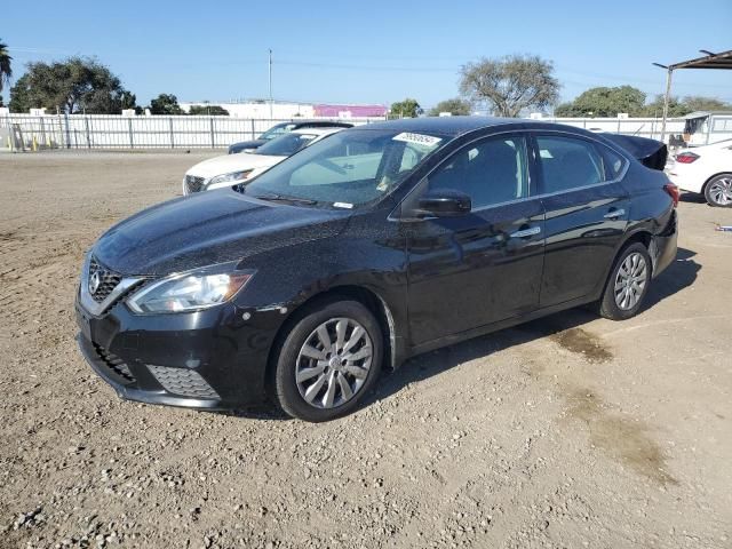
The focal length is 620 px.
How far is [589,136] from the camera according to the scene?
5.05m

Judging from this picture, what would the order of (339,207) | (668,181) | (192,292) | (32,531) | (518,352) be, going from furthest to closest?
1. (668,181)
2. (518,352)
3. (339,207)
4. (192,292)
5. (32,531)

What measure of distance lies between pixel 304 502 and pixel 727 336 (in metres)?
3.94

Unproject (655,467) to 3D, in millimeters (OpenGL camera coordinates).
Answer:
(1504, -1000, -3225)

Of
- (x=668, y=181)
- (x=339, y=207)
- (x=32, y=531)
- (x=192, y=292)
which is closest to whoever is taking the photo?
(x=32, y=531)

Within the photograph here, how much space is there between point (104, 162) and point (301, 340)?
24.2 m

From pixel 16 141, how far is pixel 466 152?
3460 centimetres

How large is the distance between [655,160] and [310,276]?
5.10m

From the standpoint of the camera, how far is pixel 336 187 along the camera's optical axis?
415 cm

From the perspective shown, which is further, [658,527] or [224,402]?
[224,402]

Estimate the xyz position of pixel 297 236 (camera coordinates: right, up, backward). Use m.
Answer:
(-0.37, 0.21, -3.42)

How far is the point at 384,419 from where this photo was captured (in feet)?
11.9

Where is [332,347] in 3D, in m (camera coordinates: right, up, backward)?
(-0.19, -0.41, -3.48)

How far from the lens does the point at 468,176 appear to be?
409 cm

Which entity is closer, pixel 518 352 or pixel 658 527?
pixel 658 527

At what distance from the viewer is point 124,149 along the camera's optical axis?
125ft

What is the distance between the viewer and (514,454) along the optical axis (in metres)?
3.31

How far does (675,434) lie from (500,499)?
1305 mm

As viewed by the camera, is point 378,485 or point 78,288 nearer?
point 378,485

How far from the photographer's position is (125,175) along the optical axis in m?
18.8

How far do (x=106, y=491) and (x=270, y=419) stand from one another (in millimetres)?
979

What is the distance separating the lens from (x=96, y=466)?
10.2 ft

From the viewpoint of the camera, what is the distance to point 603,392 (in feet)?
13.3
